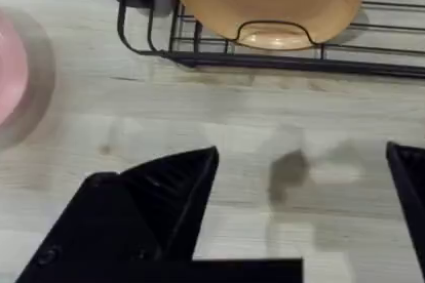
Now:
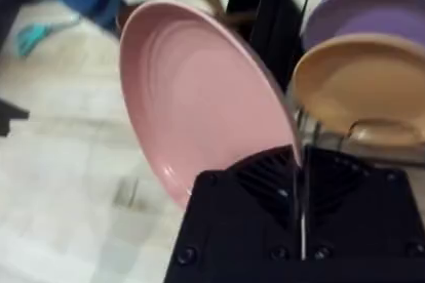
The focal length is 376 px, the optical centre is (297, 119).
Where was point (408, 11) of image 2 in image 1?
out of view
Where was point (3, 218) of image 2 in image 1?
out of view
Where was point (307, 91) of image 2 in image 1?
out of view
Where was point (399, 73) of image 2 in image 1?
out of view
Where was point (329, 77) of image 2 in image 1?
out of view
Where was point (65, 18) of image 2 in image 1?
out of view
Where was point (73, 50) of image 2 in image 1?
out of view
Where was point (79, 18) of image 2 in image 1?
out of view
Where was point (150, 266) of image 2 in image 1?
out of view
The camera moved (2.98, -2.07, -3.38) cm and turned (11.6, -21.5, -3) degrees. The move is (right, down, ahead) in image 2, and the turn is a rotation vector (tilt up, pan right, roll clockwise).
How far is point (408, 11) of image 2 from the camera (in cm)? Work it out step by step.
Match in image 1: out of view, so can't triangulate
Depth by eye ≈ 36.0 cm
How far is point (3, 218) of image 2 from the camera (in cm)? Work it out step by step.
Match in image 1: out of view, so can't triangulate
Depth by eye ≈ 69.8 cm
